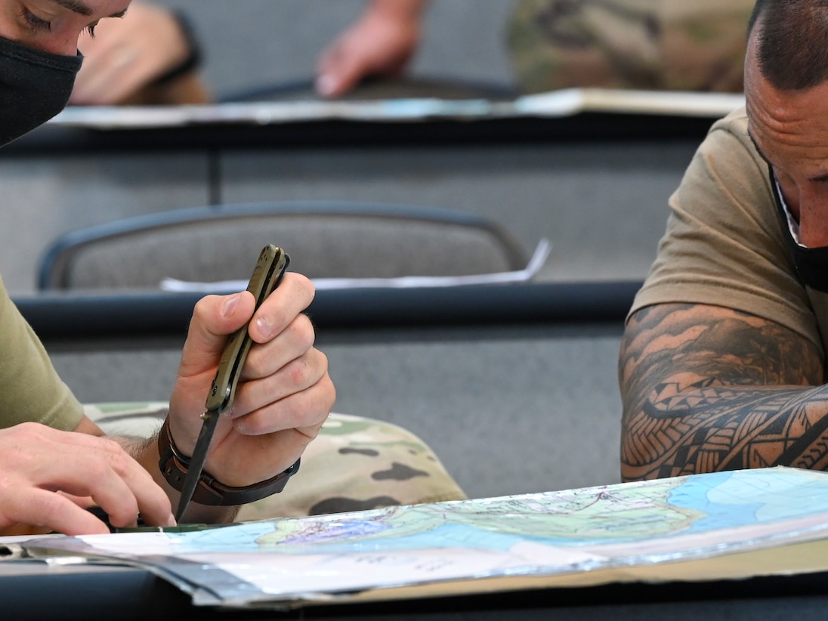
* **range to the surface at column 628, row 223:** 261 centimeters
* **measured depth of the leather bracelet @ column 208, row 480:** 175 centimeters
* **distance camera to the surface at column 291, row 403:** 169 centimeters
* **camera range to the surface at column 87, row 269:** 226 centimeters
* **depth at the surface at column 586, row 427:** 208 centimeters
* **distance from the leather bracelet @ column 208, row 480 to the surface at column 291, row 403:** 10 centimeters
